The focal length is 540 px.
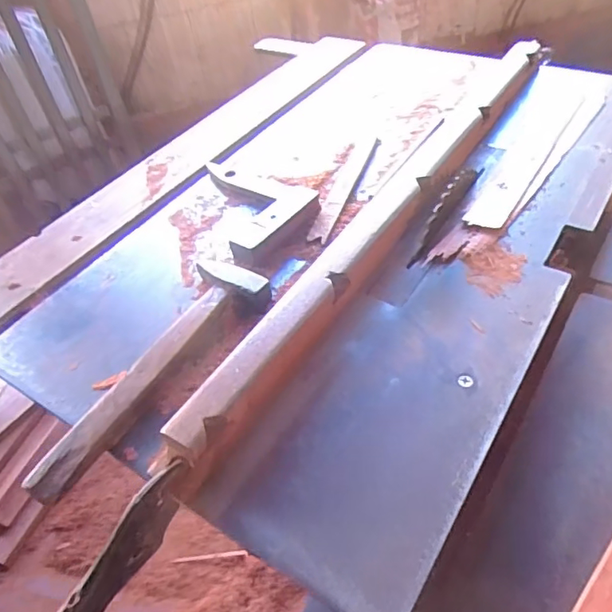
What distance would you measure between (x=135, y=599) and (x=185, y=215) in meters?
0.871

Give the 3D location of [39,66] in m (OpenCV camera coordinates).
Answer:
(-0.924, -0.830, 1.866)

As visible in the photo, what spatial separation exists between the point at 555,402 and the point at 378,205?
0.283m

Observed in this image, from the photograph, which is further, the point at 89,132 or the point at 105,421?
the point at 89,132

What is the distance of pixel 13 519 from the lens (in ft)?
4.088

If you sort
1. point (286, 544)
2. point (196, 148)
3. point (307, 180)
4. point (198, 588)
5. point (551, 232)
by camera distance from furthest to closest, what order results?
1. point (198, 588)
2. point (196, 148)
3. point (307, 180)
4. point (551, 232)
5. point (286, 544)

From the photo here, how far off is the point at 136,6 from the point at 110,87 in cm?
49.5

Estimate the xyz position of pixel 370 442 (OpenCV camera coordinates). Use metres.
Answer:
(0.055, 0.116, 0.457)

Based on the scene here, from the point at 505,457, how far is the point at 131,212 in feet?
1.865

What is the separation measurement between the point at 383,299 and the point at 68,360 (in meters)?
0.339

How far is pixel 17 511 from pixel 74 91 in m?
1.430

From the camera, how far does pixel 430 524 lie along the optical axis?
15.92 inches

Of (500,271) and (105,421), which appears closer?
(105,421)

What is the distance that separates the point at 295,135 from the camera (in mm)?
852

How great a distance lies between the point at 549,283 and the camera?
56.3 centimetres

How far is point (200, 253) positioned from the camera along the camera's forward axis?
668 millimetres

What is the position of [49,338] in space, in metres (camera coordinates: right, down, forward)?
(-0.281, 0.035, 0.589)

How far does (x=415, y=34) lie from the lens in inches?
84.31

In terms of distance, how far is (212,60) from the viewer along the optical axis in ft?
7.775

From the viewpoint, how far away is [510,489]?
1.503ft

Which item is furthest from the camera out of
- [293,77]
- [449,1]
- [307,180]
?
[449,1]

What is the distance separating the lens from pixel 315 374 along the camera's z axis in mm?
510

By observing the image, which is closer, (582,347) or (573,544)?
(573,544)
